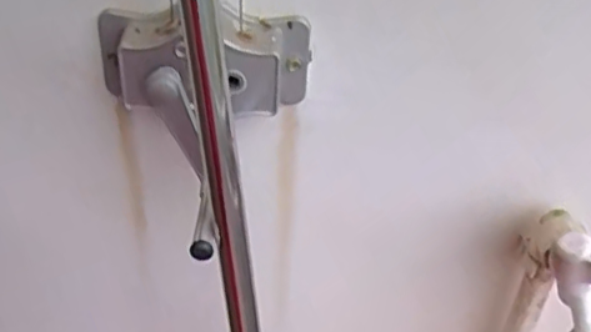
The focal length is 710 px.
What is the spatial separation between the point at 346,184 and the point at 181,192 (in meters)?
0.153

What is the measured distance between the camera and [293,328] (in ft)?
2.106

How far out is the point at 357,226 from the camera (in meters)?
0.580

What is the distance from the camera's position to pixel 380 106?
515 mm

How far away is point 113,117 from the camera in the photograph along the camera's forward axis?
1.707 ft

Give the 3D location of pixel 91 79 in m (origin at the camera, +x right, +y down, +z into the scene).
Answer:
(-0.138, -0.059, 0.476)

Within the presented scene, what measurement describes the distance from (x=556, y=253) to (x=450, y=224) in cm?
11.1

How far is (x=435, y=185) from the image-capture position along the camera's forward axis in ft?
1.805

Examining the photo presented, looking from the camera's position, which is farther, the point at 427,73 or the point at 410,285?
the point at 410,285

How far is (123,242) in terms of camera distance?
0.645 meters

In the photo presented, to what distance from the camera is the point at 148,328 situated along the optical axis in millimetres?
709

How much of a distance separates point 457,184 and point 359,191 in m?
0.074

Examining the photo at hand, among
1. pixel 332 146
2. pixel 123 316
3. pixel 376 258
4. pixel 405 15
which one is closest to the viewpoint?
pixel 405 15

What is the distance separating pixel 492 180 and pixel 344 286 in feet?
0.517

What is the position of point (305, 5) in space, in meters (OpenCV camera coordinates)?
(0.006, -0.100, 0.450)

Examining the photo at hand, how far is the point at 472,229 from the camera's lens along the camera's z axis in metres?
0.566

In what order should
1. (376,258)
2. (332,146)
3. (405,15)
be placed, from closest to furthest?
(405,15)
(332,146)
(376,258)

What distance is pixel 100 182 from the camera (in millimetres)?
584

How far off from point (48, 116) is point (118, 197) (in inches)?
4.68

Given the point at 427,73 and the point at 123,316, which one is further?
the point at 123,316

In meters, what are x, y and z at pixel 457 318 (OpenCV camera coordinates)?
(0.137, 0.130, 0.611)

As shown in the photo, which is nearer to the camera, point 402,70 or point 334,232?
point 402,70

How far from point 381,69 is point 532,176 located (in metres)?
0.141
